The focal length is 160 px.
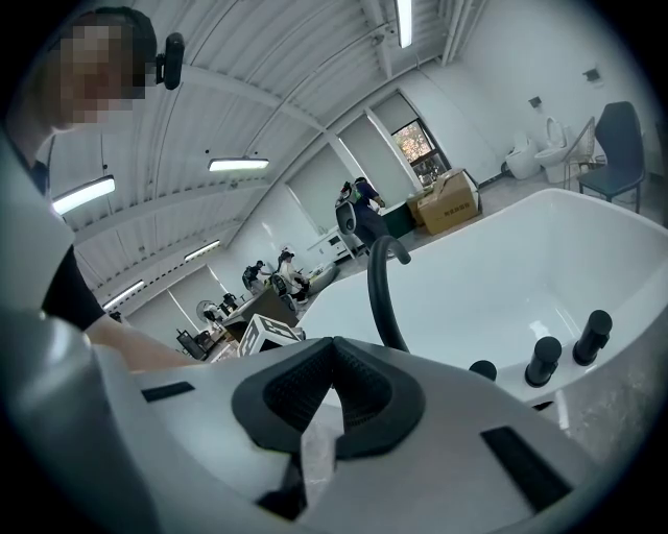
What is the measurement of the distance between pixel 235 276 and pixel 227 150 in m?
4.52

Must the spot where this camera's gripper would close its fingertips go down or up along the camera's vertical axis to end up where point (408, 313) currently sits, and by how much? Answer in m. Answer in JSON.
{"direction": "down", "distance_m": 0.222}

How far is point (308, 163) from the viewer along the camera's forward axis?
3.29m

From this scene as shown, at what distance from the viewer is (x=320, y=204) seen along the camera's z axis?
3664mm

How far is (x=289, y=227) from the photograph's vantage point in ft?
13.36

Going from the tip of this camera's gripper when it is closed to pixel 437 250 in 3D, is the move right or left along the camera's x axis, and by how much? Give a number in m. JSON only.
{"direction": "right", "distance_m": 0.501}

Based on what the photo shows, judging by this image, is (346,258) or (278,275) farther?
(346,258)

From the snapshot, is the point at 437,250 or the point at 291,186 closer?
the point at 437,250

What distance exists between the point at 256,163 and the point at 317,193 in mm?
1646

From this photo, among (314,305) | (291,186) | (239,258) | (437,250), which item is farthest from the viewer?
(239,258)

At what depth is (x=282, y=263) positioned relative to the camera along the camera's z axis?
105.20 inches

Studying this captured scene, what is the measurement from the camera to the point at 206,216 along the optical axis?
2971 millimetres

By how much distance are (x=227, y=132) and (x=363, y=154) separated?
252.9cm

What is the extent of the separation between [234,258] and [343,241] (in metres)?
4.03

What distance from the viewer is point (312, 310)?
0.94 meters

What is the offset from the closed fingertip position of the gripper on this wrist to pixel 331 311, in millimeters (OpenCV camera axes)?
(-25, 219, 767)

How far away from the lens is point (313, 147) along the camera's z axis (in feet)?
9.90

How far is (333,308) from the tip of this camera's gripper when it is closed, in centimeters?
80.9

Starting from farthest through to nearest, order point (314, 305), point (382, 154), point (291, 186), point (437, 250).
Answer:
point (291, 186), point (382, 154), point (314, 305), point (437, 250)

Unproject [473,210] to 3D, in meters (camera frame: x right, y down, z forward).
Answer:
(1.762, -0.690, 1.616)

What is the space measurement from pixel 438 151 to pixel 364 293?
3459mm

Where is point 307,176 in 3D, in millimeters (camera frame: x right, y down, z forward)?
(-706, -2061, 3451)

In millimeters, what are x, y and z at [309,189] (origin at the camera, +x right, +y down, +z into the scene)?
(-665, -1788, 3575)

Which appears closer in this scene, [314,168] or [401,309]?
[401,309]

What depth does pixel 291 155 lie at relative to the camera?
119.28 inches

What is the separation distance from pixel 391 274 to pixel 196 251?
183.15 inches

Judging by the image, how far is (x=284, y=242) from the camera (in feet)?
14.14
